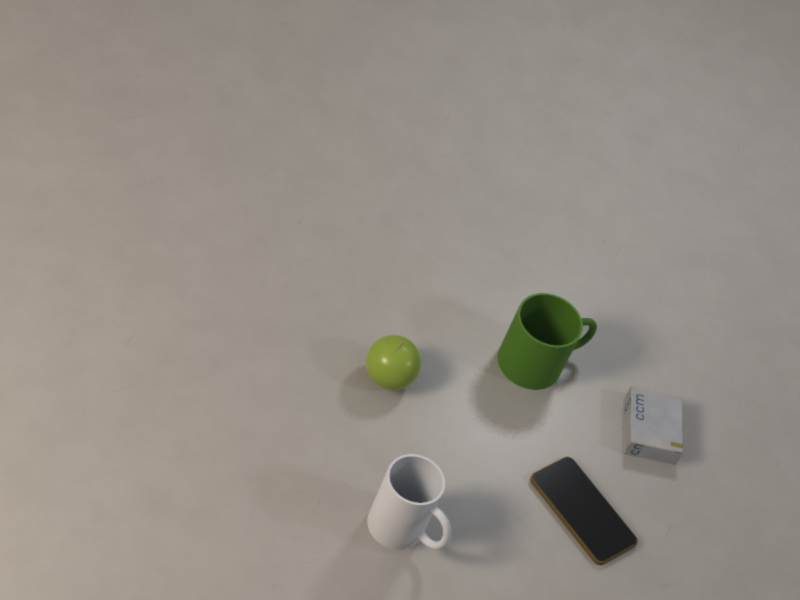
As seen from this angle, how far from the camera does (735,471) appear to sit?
2438mm

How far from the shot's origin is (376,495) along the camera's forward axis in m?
2.229

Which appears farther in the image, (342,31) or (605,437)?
(342,31)

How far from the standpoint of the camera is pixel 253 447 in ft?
7.481

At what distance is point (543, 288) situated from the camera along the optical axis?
255.2 centimetres

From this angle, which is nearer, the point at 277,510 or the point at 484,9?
the point at 277,510

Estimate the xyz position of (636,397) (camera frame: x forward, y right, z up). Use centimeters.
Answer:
(243.6, 30.4, -12.5)

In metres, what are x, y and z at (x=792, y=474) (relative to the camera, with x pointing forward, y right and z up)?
(2.457, 0.509, -0.226)

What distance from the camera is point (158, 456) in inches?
88.18

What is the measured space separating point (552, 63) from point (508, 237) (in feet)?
1.212

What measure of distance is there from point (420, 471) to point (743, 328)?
23.72 inches

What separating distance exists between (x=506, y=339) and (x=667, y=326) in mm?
265

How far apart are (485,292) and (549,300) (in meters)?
0.122

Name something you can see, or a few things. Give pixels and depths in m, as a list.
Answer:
- mug [412,516]: 2.183 m
- box [653,425]: 2.415 m

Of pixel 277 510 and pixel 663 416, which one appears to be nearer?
pixel 277 510

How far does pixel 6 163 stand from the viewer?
246.0cm

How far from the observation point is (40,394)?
225.3 centimetres

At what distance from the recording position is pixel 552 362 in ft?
7.862
